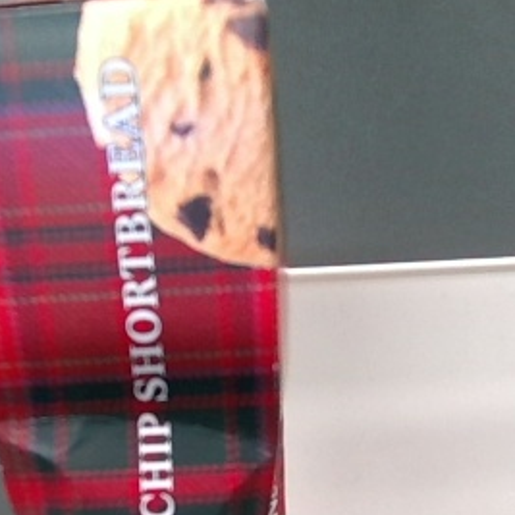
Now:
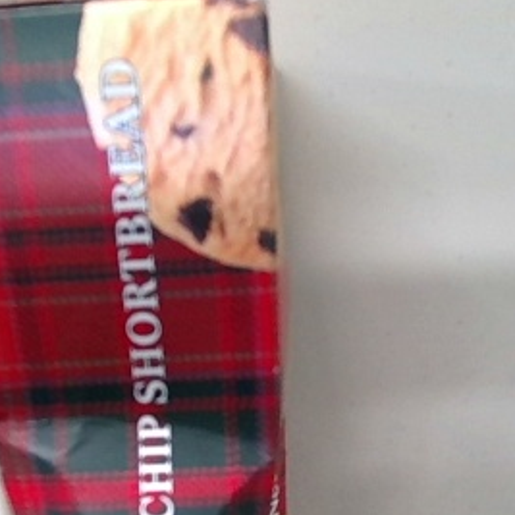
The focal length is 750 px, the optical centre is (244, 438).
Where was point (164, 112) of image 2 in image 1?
moved
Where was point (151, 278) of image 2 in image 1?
moved
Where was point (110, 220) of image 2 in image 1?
moved
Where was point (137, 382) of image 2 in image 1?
moved
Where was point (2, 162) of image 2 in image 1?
moved
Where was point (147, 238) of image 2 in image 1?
moved
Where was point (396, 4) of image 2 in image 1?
hidden
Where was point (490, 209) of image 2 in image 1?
[311, 382]
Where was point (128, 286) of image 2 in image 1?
moved
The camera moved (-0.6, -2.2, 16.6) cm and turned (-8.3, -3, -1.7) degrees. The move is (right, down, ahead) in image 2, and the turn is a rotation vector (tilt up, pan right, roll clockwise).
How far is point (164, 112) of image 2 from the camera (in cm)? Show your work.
Match in image 1: it moved, so can't triangulate
Depth by eye ≈ 8.3 cm
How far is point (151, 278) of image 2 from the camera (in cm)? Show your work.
Match in image 1: it moved, so can't triangulate
Depth by eye ≈ 8.8 cm
